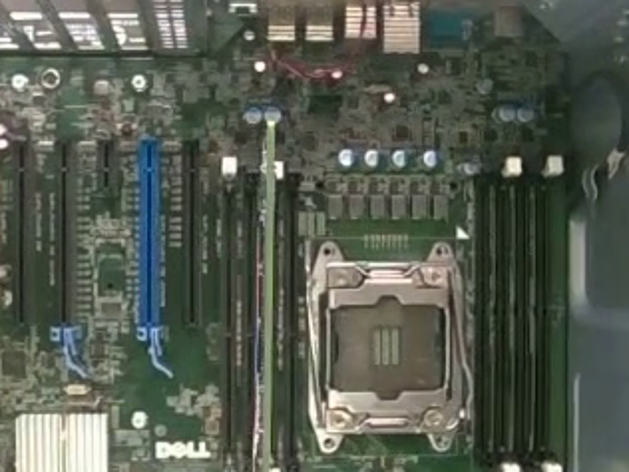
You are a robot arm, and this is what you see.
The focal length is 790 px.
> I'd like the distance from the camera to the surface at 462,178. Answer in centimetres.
40.3
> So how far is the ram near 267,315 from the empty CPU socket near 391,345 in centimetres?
6.4
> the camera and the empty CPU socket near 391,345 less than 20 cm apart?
no
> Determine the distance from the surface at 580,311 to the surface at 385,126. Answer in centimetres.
13.3
